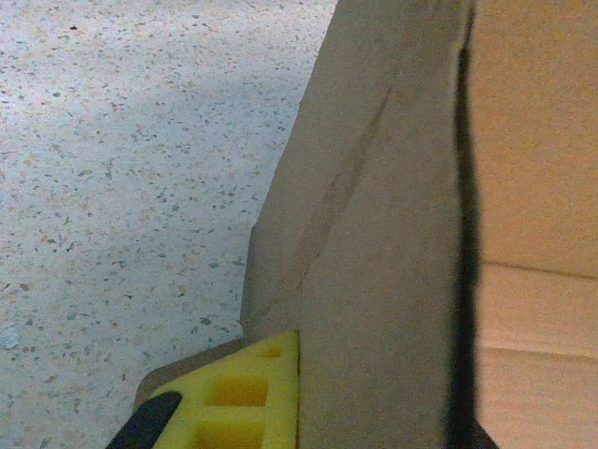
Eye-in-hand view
the point at <255, 386> distance from lens:
7.0 cm
the point at <17, 34> depth value:
19.9 cm
the point at <251, 244> to the point at <17, 34> straight line:
17.8 cm
the point at <251, 244> depth from viewpoint:
17.3 cm
straight-line distance the point at <332, 60> to the point at <322, 209>:
4.3 cm
the point at <322, 209> camera distance:
8.4 cm
the point at <1, 260> camera range:
14.7 cm
